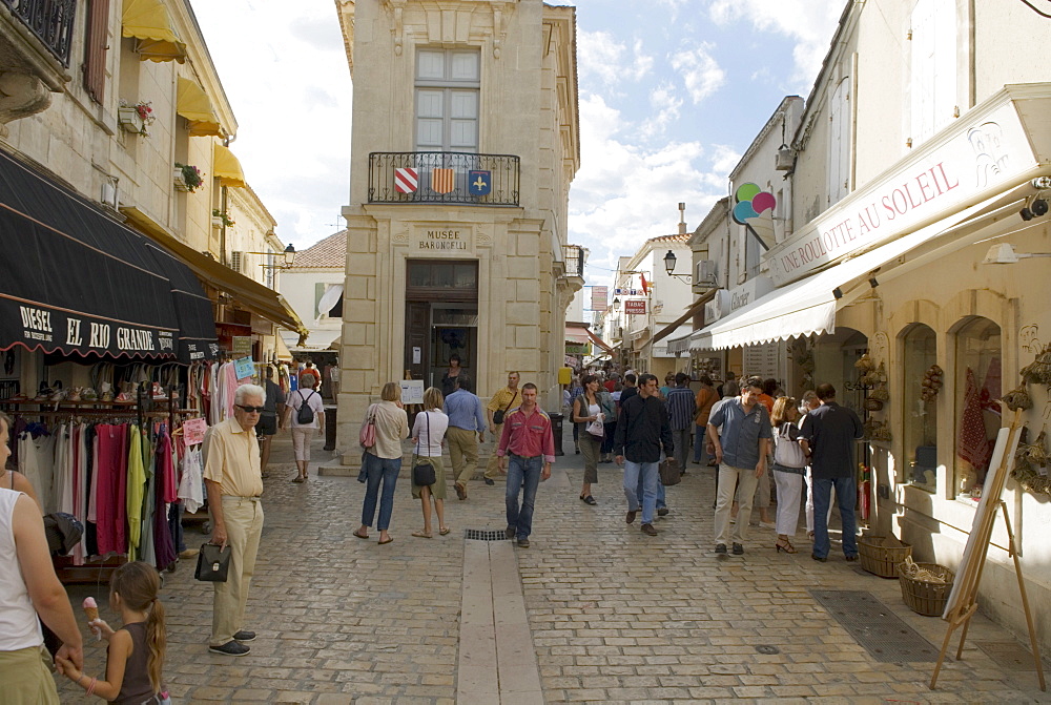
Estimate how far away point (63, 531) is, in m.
3.578
